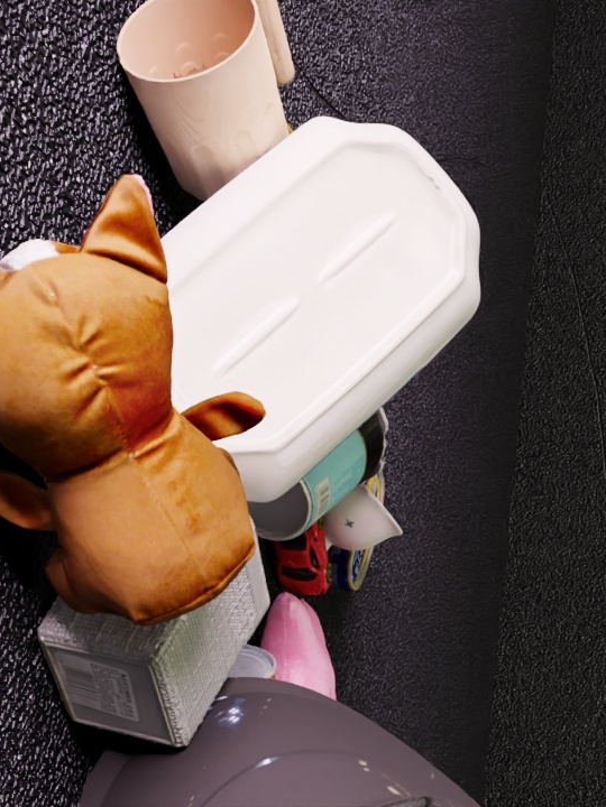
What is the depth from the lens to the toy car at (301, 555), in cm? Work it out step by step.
Edge pixels: (314, 523), (314, 596)
Actual span across the line of sight ≈ 6.3 cm
Apparent span = 596 - 523 = 73 px
Focal length ≈ 1030 px
Distance = focal length · actual span / apparent span = 1030 · 6.3 / 73 = 88.9 cm
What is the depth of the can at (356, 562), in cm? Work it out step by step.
Edge pixels: (377, 474), (347, 592)
Actual span across the line of sight ≈ 12.3 cm
Apparent span = √((377 - 347)² + (592 - 474)²) = 122 px
Distance = focal length · actual span / apparent span = 1030 · 12.3 / 122 = 103.8 cm
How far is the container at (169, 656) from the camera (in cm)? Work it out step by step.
Edge pixels: (43, 655), (268, 597)
Actual span across the line of sight ≈ 13.3 cm
Apparent span = √((268 - 43)² + (655 - 597)²) = 232 px
Distance = focal length · actual span / apparent span = 1030 · 13.3 / 232 = 59.0 cm
